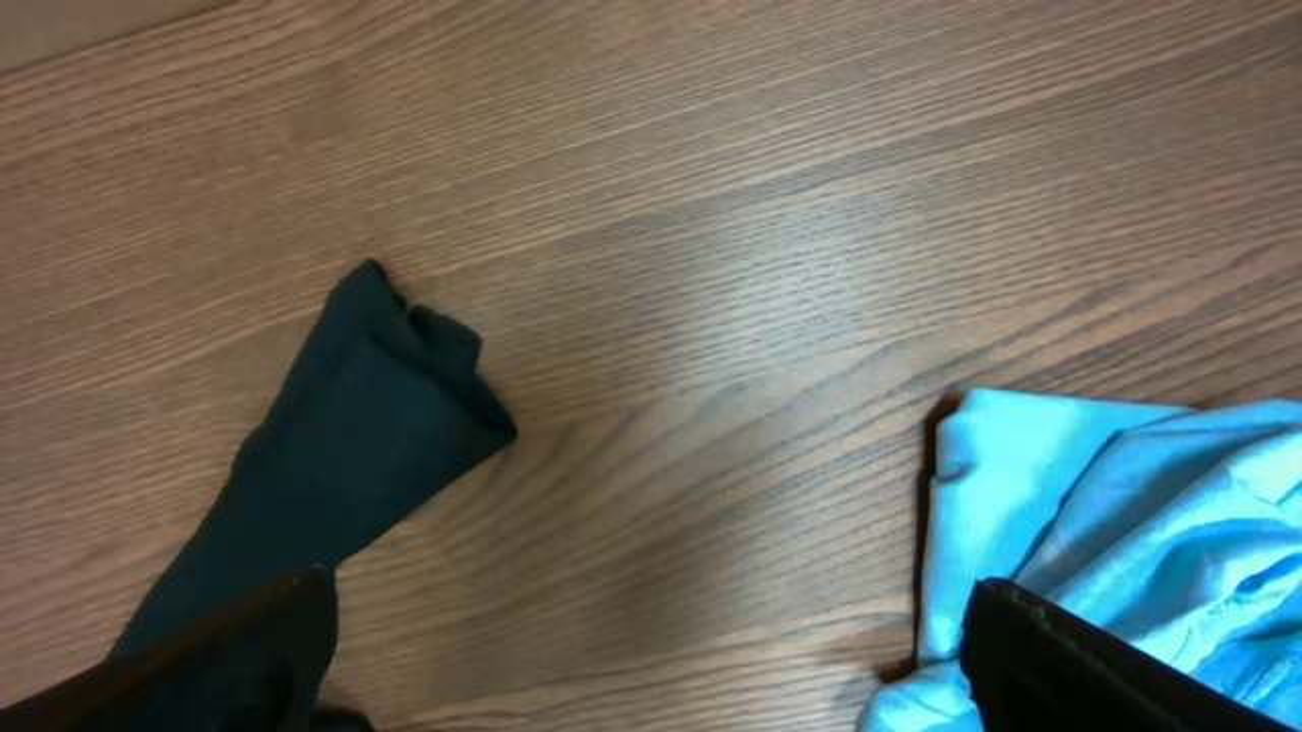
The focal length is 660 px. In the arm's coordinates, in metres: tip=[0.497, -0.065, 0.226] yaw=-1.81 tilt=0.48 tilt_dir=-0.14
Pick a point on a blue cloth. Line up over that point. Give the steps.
Blue cloth: at (1123, 505)
Going straight down, the gripper lands at: (675, 448)
Error right in the picture ≈ 0.201 m
Error up in the picture ≈ -0.021 m
Picture right, in the arm's axes = (cos(yaw), sin(yaw)) = (cos(-1.81), sin(-1.81)) = (-0.237, -0.972)
Picture up, in the arm's axes = (-sin(yaw), cos(yaw)) = (0.972, -0.237)
Move = error right × picture right + error up × picture up = 0.201 × (-0.237, -0.972) + (-0.021) × (0.972, -0.237) = (-0.068, -0.190) m
Goal = tip + move = (0.497, -0.065) + (-0.068, -0.190) = (0.429, -0.255) m
Length of the move = √((-0.068)² + (-0.190)²) = 0.202 m
Lined up before moving (within 0.02 m)? 0.202 ≥ 0.02, so no
